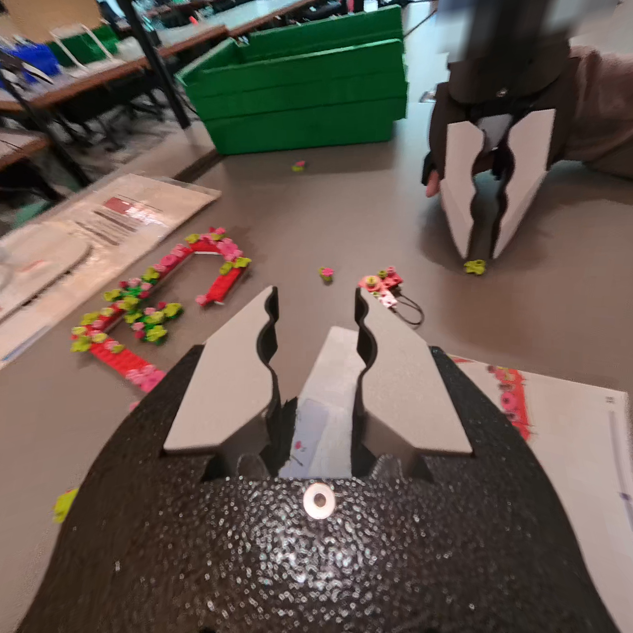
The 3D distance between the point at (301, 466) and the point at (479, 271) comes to 19.3 centimeters.
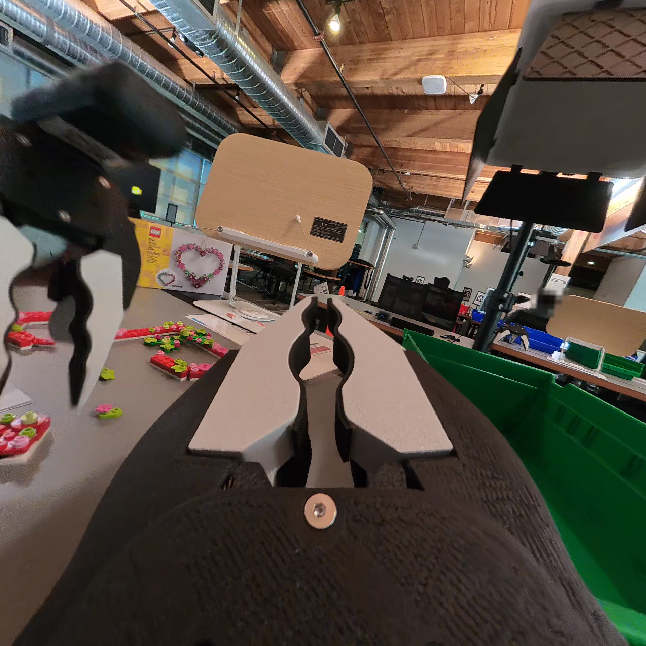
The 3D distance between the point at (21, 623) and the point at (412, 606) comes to 16.6 centimeters.
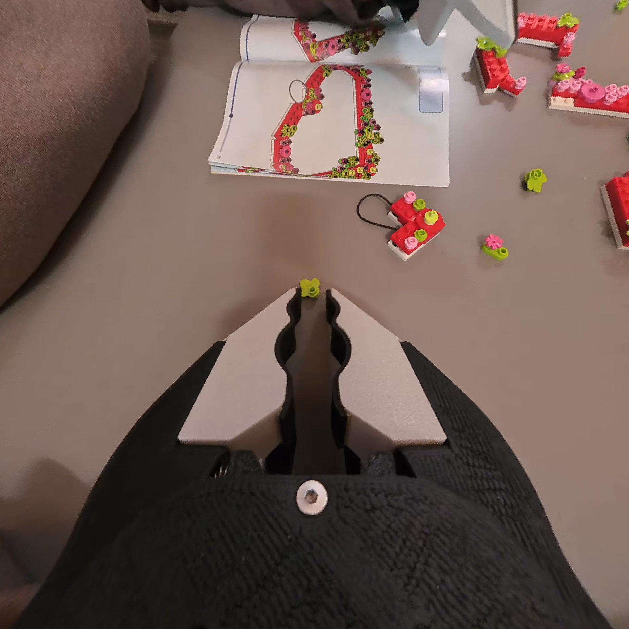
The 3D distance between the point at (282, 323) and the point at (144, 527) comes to 7.0 centimeters.
